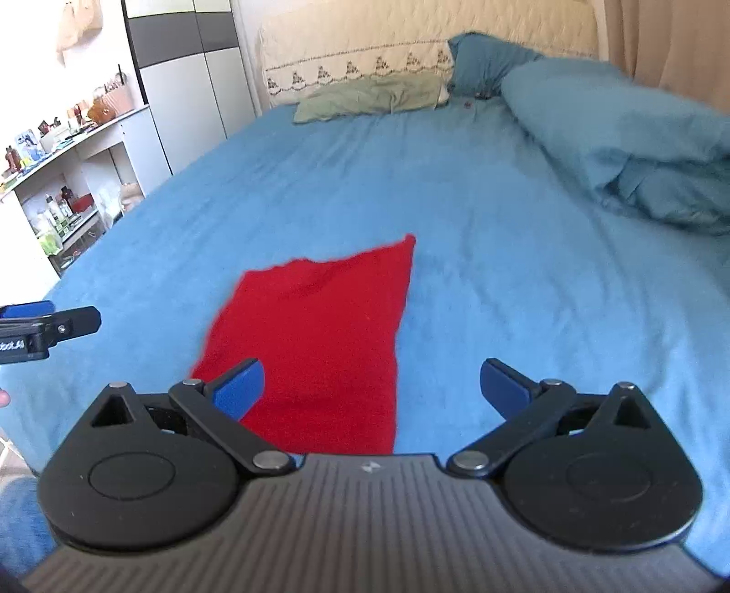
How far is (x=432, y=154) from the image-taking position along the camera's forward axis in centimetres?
87.5

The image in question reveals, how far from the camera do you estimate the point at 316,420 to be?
289 mm

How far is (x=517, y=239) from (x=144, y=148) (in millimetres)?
1303

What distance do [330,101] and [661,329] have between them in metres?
1.46

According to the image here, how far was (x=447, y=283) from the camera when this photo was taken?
0.44 metres

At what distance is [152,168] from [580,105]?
1.40m

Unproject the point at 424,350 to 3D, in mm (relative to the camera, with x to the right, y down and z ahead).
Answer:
(56, 61, 354)

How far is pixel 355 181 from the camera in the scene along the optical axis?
0.79 meters

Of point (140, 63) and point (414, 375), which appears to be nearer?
point (414, 375)

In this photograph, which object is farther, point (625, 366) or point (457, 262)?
point (457, 262)

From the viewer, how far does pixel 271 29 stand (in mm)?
1363

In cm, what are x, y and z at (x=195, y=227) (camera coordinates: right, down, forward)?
(-42.5, -15.8, 73.8)

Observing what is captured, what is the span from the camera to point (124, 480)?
0.04 meters

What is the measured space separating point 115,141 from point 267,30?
1.05 meters

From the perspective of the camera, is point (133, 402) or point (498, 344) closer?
point (133, 402)

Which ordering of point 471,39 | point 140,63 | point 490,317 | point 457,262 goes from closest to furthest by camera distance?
point 490,317 < point 457,262 < point 140,63 < point 471,39

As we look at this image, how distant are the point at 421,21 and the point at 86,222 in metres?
1.75

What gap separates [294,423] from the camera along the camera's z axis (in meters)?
0.29

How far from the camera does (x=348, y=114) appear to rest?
129.7 centimetres

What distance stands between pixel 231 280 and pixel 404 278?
28.6 centimetres

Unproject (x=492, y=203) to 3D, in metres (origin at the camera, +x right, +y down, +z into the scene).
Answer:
(0.223, -0.163, 0.586)

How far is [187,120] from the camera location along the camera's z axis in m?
1.22

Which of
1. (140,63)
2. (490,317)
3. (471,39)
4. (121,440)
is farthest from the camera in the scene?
(471,39)
